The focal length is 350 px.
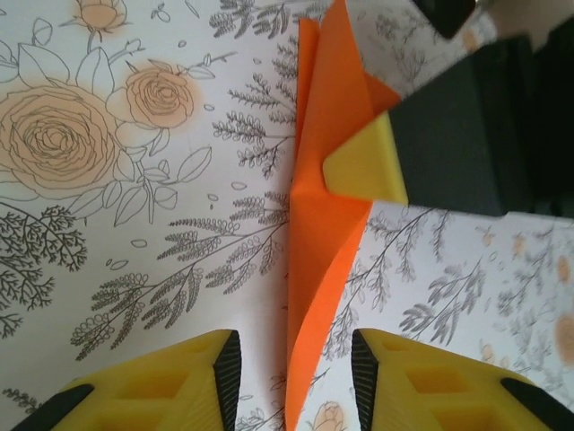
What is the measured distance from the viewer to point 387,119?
12.7 cm

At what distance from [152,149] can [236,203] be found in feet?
0.133

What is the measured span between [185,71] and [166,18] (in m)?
0.025

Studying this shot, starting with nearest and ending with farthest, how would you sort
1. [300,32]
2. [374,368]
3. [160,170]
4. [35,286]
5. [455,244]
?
[374,368], [35,286], [160,170], [300,32], [455,244]

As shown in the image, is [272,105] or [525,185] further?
[272,105]

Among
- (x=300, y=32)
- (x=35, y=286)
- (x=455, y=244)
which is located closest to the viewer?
(x=35, y=286)

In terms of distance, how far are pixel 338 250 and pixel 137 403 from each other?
3.98 inches

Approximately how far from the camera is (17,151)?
0.117 metres

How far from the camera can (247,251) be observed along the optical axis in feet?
0.498

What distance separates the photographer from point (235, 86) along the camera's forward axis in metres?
0.162

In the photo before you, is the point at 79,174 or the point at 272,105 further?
the point at 272,105

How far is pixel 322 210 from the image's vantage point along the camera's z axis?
0.154 m

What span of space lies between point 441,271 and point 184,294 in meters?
0.154

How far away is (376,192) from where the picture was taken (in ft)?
0.444

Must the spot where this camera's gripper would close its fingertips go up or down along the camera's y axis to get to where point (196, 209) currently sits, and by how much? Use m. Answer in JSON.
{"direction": "up", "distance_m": 0.037}

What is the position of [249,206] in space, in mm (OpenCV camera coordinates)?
(-18, -4, 156)

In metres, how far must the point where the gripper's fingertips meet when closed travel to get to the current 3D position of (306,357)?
0.059

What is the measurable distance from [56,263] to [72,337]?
0.025 m

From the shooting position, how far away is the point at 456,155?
4.88 inches

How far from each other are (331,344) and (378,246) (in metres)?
0.058

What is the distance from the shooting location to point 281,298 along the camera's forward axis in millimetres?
156

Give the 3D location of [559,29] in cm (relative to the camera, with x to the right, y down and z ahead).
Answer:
(9.3, -6.5, 12.0)

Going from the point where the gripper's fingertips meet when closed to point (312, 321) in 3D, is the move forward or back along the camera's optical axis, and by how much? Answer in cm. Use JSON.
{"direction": "forward", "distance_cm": 5.2}

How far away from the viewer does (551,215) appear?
127 mm

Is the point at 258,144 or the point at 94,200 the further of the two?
the point at 258,144

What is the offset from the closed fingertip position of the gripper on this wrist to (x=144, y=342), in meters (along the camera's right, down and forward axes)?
(-0.055, 0.012, 0.033)

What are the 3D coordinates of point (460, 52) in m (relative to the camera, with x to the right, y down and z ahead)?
(0.130, -0.124, 0.264)
